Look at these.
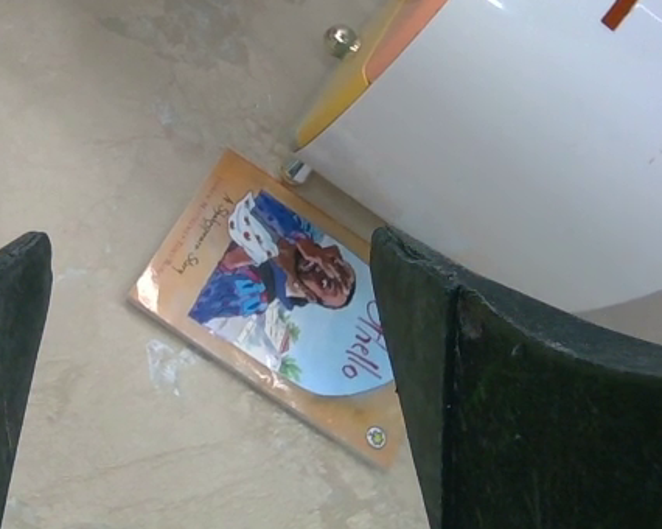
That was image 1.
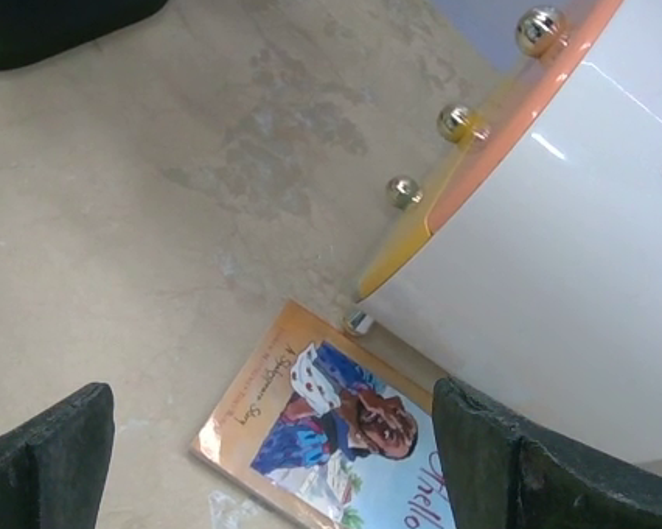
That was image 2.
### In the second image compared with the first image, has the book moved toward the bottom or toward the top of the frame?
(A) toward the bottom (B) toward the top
(A)

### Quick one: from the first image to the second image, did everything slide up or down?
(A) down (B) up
(A)

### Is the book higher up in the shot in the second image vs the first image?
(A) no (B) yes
(A)

